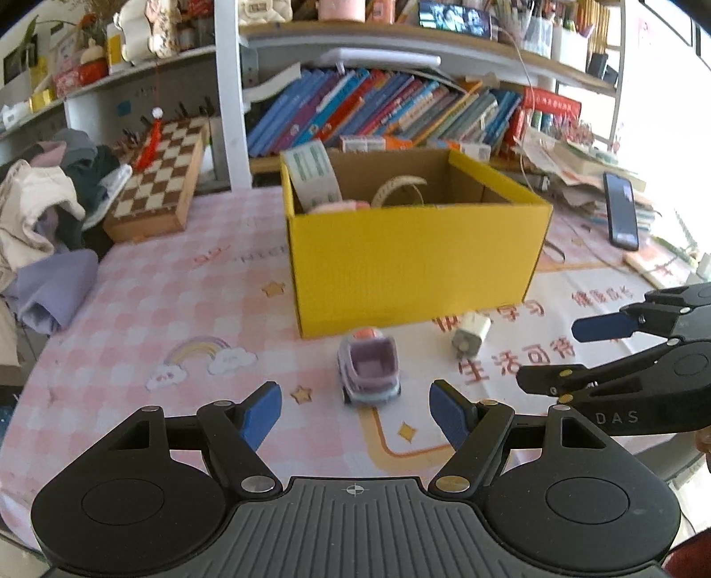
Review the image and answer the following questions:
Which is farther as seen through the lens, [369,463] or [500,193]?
[500,193]

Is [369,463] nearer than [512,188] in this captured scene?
Yes

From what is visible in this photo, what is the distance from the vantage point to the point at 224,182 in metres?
0.639

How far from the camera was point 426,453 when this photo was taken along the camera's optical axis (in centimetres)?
20.7

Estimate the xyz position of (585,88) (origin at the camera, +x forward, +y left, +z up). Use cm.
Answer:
(61.1, -64.3, 61.3)

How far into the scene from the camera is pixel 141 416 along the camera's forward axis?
0.078 meters

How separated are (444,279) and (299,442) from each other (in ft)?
0.580

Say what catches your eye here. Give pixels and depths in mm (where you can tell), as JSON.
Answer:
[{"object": "bookshelf", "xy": [400, 111], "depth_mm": 616}, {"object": "yellow cardboard box", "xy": [413, 262], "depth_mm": 260}, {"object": "phone", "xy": [620, 213], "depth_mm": 467}, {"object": "chessboard", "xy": [158, 178], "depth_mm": 451}, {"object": "white charger plug", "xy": [471, 339], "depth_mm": 262}, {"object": "pink plush", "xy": [340, 206]}]

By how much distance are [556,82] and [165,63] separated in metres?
1.089

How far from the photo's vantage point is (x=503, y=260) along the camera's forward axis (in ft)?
0.929

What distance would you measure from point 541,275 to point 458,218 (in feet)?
0.691

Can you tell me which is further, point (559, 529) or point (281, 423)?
point (281, 423)

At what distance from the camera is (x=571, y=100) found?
63.1 centimetres

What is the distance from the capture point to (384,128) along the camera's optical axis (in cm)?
63.6

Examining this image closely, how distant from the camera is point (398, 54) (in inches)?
17.94

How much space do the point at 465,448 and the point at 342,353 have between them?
0.516 feet

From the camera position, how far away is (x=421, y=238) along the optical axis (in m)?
0.247

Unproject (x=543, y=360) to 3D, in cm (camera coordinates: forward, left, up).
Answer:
(26.9, -17.2, -5.0)
